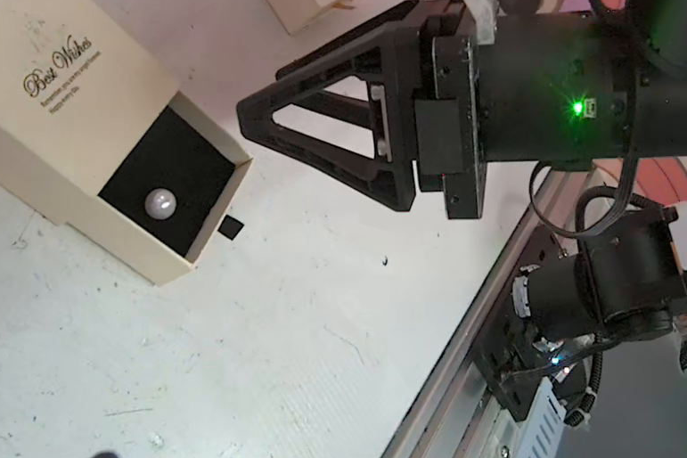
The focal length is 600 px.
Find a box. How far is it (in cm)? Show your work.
Pixel: (38, 90)
Edge pixels: (24, 200), (138, 45)
Apparent span = √((138 − 24)² + (200 − 45)²) = 192 px
Physical span ≈ 8.3 cm
Distance = focal length × physical span ÷ apparent span = 600 × 8.3 ÷ 192 = 25.9 cm
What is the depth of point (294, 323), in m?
0.345
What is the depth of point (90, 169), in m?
0.255
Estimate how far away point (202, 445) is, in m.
0.281
